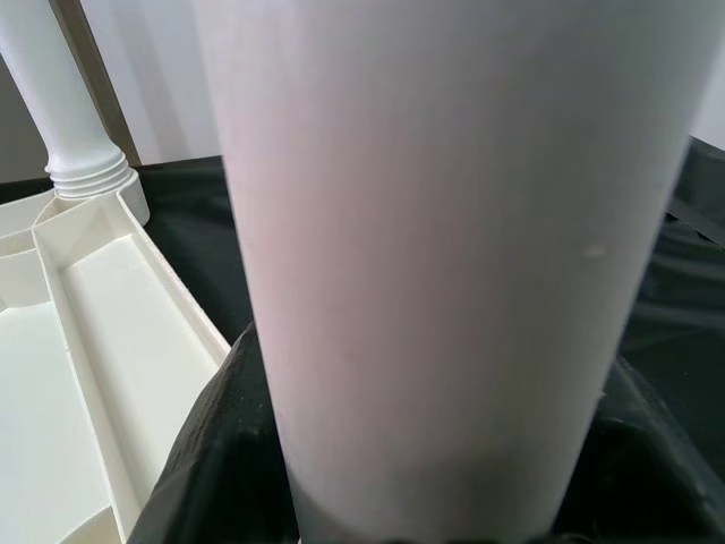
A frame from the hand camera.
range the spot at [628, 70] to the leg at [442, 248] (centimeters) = 2
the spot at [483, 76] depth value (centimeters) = 4
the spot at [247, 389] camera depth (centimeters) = 6
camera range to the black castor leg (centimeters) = Not visible.
